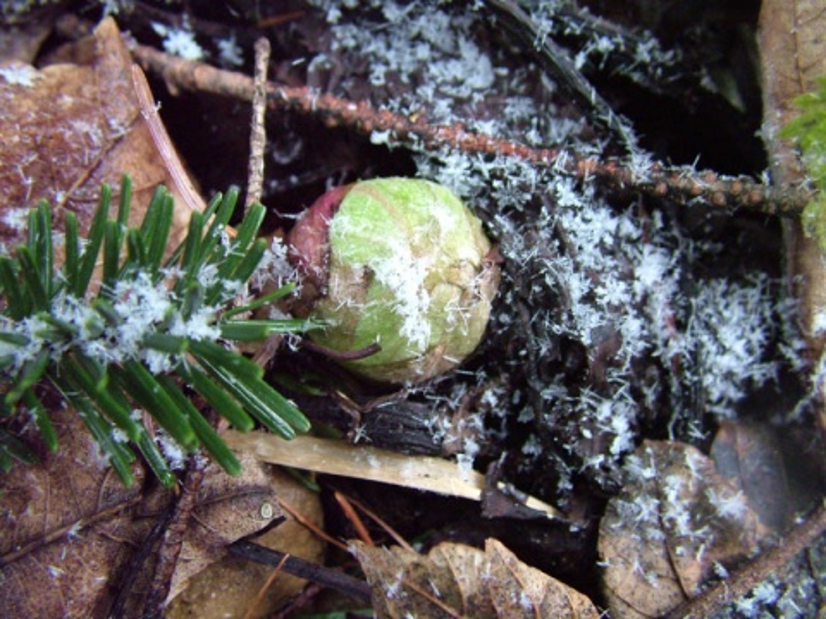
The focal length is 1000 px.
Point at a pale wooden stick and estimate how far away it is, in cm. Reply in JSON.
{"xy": [369, 465], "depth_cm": 15.8}
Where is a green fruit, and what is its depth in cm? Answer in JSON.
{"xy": [396, 275], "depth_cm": 14.4}
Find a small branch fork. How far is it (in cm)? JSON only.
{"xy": [484, 143], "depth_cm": 16.1}
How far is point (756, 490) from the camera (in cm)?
16.2
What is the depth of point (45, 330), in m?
0.124
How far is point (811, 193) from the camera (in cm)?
15.3
